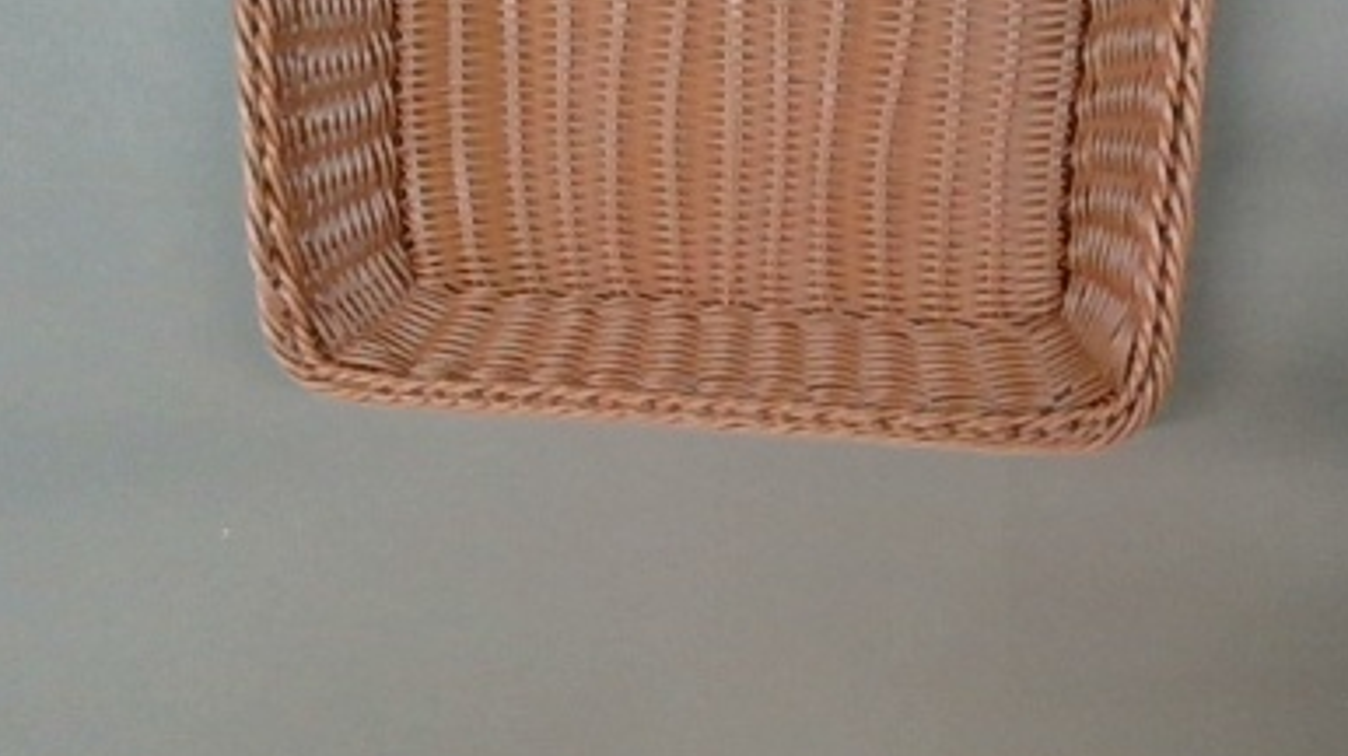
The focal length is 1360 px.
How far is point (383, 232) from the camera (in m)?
0.551
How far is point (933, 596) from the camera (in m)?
0.590
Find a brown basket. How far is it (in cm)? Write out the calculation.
Pixel: (712, 75)
Opposite edges: (244, 56), (1198, 106)
Size in the image = √((1198 - 244)² + (106 - 56)²) = 955 px
Physical size ≈ 34.3 cm
Depth = focal length × physical size / size in the image = 1360 × 34.3 / 955 = 48.8 cm
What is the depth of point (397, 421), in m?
0.583
